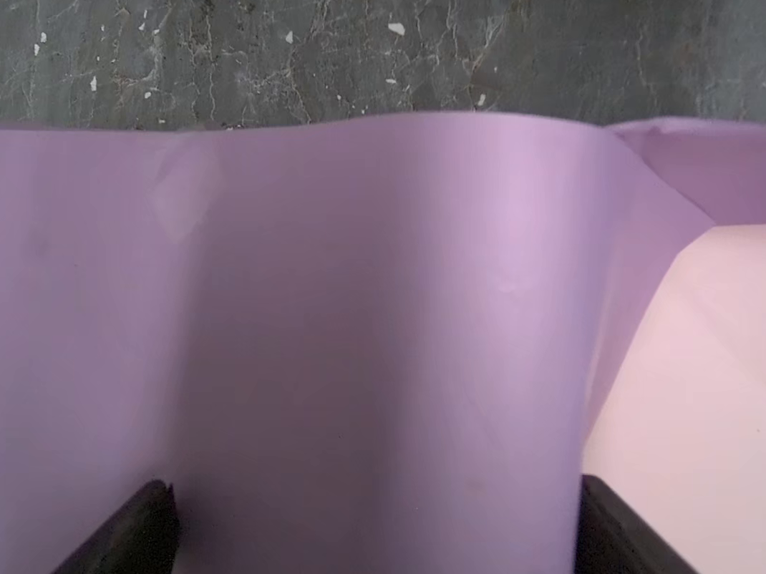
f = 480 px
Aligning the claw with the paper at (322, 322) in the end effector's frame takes 0.8 centimeters left and 4.0 centimeters up.
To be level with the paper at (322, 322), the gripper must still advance 0.5 centimeters.
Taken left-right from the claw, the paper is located 0.8 centimeters left.
